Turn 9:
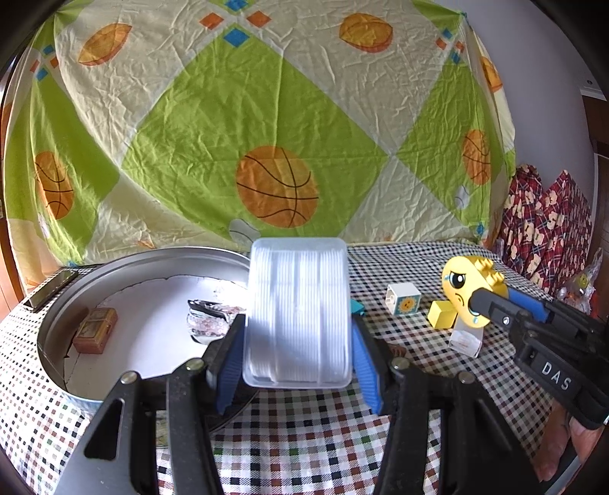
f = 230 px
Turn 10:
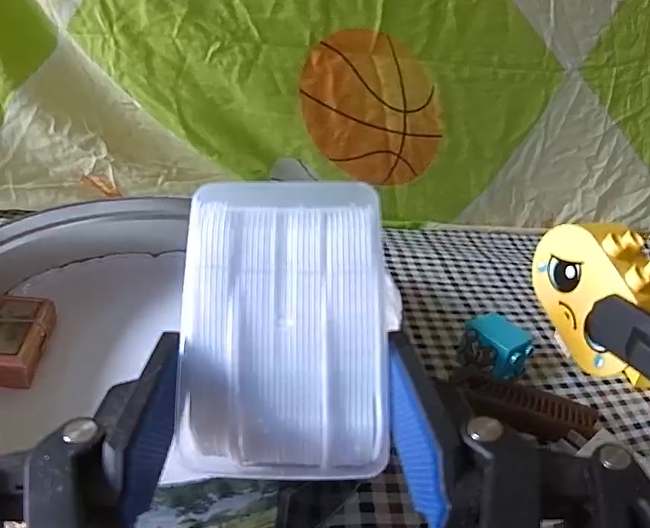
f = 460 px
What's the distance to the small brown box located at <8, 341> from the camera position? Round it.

The depth is 21 cm.

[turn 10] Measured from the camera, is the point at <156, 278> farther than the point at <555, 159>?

Nope

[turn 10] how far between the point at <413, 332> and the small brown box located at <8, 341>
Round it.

It comes to 27 cm.

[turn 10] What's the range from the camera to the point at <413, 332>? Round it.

Roughly 33 cm from the viewpoint.

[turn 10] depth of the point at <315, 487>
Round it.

Roughly 16 cm from the viewpoint.

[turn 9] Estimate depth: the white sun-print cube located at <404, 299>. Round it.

That's 28 cm.

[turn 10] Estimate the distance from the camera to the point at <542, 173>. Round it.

Estimated at 50 cm.

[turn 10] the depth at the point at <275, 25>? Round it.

Its depth is about 38 cm.

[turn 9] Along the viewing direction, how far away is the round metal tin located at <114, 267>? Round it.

Depth: 26 cm.

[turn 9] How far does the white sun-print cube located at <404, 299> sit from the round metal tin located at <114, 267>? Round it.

About 41 cm apart.

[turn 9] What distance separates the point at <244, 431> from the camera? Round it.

14 cm from the camera.

